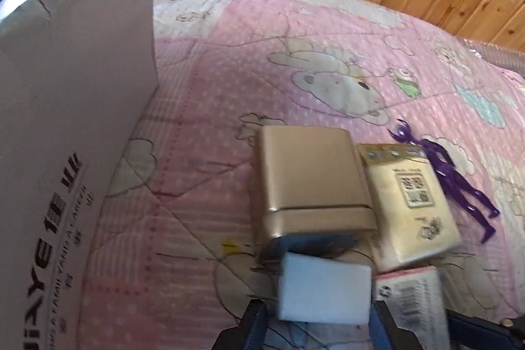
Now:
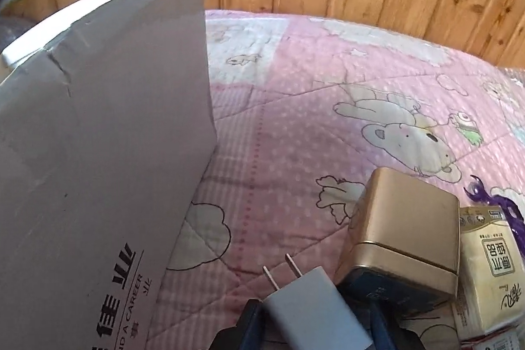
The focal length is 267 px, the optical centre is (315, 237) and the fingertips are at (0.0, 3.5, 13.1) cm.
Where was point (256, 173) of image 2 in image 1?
[185, 111]
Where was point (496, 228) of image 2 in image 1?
[412, 164]
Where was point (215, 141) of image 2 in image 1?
[155, 86]
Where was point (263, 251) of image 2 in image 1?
[182, 175]
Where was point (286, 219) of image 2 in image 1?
[206, 148]
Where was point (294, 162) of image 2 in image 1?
[221, 101]
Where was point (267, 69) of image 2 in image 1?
[212, 24]
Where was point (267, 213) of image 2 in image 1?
[191, 144]
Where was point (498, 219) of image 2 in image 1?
[416, 156]
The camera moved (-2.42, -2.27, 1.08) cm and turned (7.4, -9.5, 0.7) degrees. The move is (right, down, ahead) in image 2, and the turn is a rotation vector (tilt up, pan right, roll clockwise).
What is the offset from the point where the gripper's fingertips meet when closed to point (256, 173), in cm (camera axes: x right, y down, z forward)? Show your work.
Match in image 1: (185, 111)
Lens distortion: too large to triangulate
Depth by eye ~ 16.1 cm
Right of the camera ~ -3.7 cm
Down from the camera ~ -4.0 cm
Offset = (right, down, depth) - fingertips = (-3.7, -4.0, 16.1) - (0.0, 3.5, 13.1) = (-3.7, -7.5, 3.0) cm
Would closing now pinch that exact spot? no
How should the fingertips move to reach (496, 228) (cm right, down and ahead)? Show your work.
Match in image 1: (412, 164)
Lens distortion: too large to triangulate
Depth by eye ~ 13.8 cm
Right of the camera ~ 11.2 cm
Down from the camera ~ -0.5 cm
Offset = (right, down, depth) - fingertips = (11.2, -0.5, 13.8) - (0.0, 3.5, 13.1) = (11.2, -4.0, 0.7) cm
Would closing now pinch that exact spot? no
